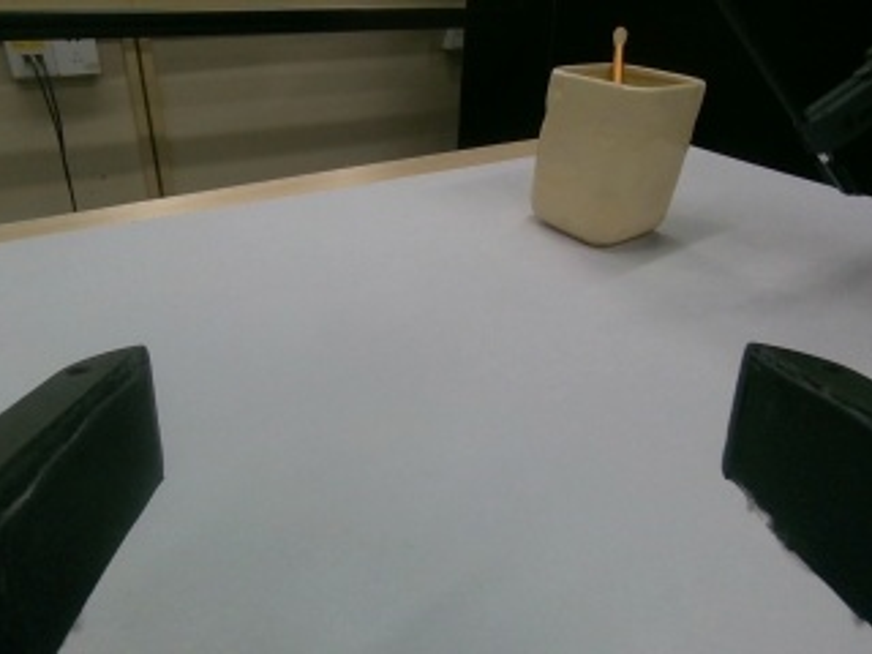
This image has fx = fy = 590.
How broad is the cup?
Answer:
Around 97 mm across.
